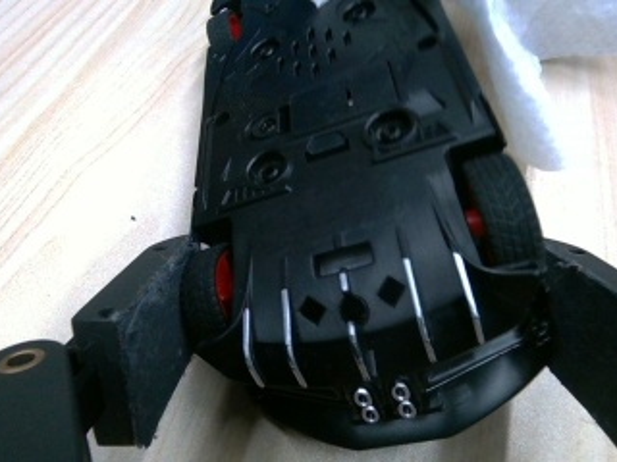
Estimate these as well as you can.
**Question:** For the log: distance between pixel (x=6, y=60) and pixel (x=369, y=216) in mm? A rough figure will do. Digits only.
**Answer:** 157

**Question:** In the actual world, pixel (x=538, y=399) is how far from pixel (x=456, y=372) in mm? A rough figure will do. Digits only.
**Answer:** 46

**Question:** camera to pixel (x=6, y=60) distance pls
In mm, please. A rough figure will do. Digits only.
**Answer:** 156

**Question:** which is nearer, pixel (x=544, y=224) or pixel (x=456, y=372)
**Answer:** pixel (x=456, y=372)

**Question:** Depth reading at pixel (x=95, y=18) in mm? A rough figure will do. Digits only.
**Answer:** 169

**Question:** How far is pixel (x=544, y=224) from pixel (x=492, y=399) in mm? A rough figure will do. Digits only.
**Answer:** 73

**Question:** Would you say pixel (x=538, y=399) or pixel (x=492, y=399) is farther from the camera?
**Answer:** pixel (x=538, y=399)

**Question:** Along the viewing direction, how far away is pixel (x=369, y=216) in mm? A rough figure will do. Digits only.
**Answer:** 75

